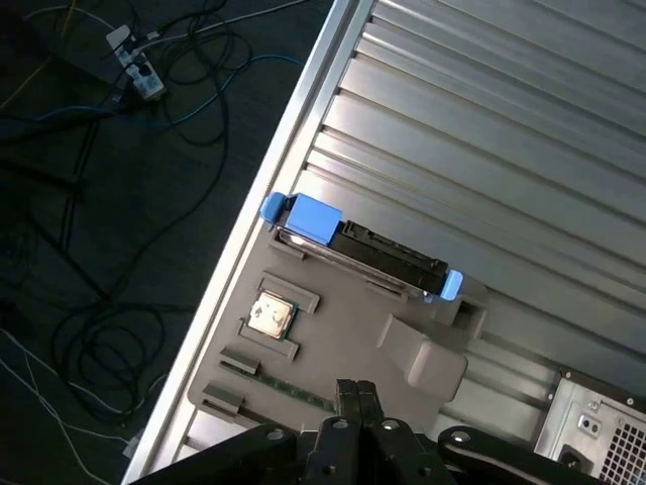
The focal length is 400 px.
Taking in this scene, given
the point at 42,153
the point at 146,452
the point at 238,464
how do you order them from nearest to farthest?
the point at 238,464 < the point at 146,452 < the point at 42,153

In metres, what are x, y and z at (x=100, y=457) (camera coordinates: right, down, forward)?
(-0.652, 0.615, 1.158)

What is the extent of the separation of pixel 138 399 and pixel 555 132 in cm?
122.3

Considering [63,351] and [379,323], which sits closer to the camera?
[379,323]

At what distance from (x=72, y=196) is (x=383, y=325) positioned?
113.6cm

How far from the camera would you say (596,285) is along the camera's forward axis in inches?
14.84

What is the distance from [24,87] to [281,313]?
4.142 ft

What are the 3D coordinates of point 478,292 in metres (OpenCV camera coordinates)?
(0.144, 0.042, 0.367)

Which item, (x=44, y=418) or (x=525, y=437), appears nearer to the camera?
(x=525, y=437)

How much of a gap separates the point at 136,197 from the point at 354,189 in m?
0.977

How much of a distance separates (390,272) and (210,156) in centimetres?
105.5

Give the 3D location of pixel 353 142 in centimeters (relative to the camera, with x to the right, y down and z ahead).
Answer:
(2.9, -9.8, 37.8)

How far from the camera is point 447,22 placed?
381mm

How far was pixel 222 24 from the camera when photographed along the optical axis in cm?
117.5

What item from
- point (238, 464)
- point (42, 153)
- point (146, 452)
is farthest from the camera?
point (42, 153)

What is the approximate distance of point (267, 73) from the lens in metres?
1.175

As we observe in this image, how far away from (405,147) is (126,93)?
1062mm

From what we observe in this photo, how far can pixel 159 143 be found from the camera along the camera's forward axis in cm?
116.6

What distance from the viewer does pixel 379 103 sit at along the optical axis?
1.241 ft

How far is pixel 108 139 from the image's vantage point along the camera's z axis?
116.1 cm

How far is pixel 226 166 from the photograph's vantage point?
1.169 metres

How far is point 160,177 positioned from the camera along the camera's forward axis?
3.820 feet

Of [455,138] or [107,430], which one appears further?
[107,430]
